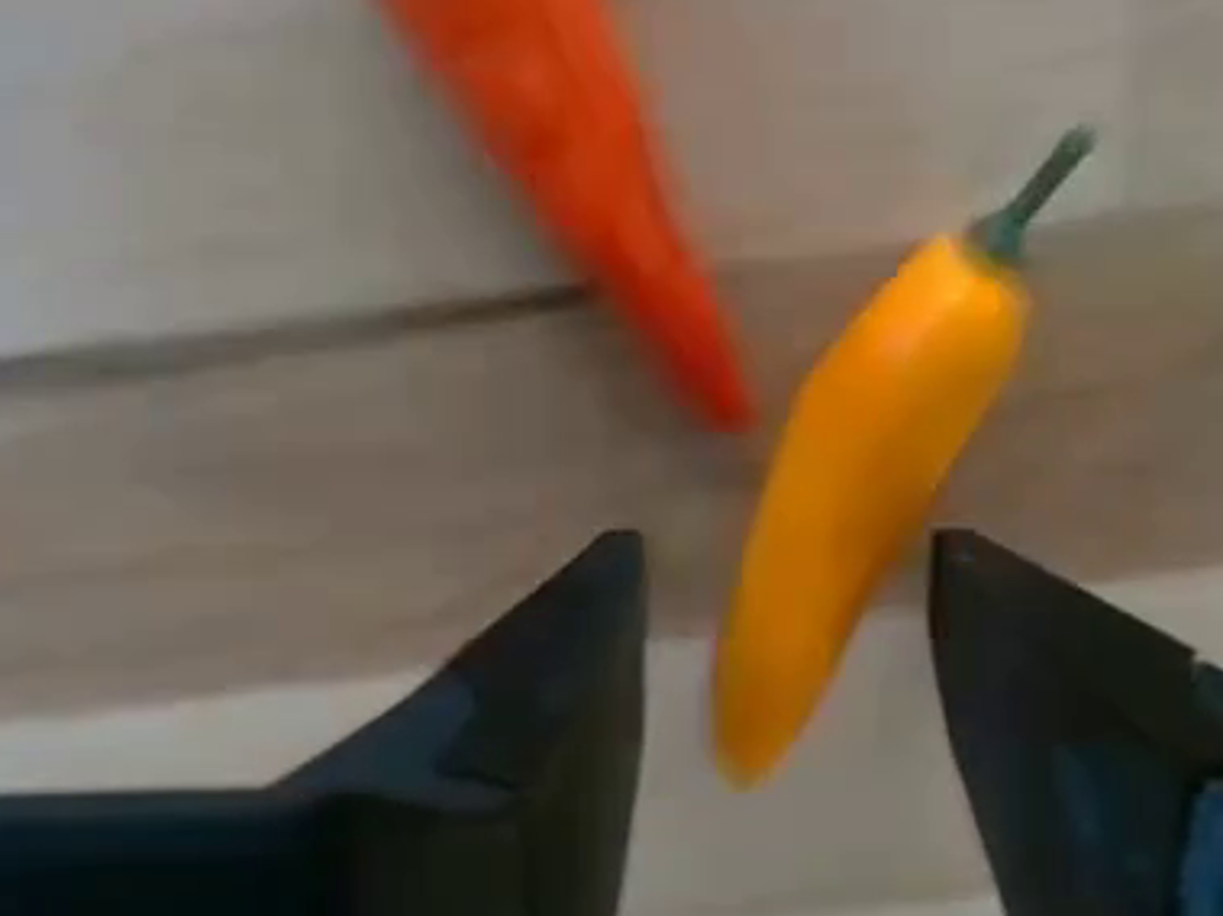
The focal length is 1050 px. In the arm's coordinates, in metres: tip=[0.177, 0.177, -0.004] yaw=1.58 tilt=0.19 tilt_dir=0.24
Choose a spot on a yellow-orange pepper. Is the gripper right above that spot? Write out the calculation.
Yellow-orange pepper: pixel (859, 472)
Going straight down, the gripper lands at: (813, 577)
Gap right in the picture ~ 0.001 m
Gap up in the picture ~ 0.021 m
Picture right, in the arm's axes = (cos(yaw), sin(yaw)) = (cos(1.58), sin(1.58)) = (-0.009, 1.000)
Picture up, in the arm's axes = (-sin(yaw), cos(yaw)) = (-1.000, -0.009)
Move = gap right * picture right + gap up * picture up = 0.001 * (-0.009, 1.000) + 0.021 * (-1.000, -0.009) = (-0.021, 0.001) m
New position = tip + move = (0.177, 0.177) + (-0.021, 0.001) = (0.156, 0.178) m
Distance to move = sqrt((-0.021)**2 + 0.001**2) = 0.021 m
Lined up (within 0.02 m)? 0.021 >= 0.02, so no
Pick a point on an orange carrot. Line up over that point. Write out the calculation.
Orange carrot: pixel (537, 53)
Going straight down, the gripper lands at: (813, 577)
Gap right in the picture ~ -0.023 m
Gap up in the picture ~ 0.055 m
Picture right, in the arm's axes = (cos(yaw), sin(yaw)) = (cos(1.58), sin(1.58)) = (-0.009, 1.000)
Picture up, in the arm's axes = (-sin(yaw), cos(yaw)) = (-1.000, -0.009)
Move = gap right * picture right + gap up * picture up = -0.023 * (-0.009, 1.000) + 0.055 * (-1.000, -0.009) = (-0.055, -0.023) m
New position = tip + move = (0.177, 0.177) + (-0.055, -0.023) = (0.122, 0.154) m
Distance to move = sqrt((-0.055)**2 + (-0.023)**2) = 0.060 m
Lined up before the move (within 0.02 m)? 0.060 >= 0.02, so no
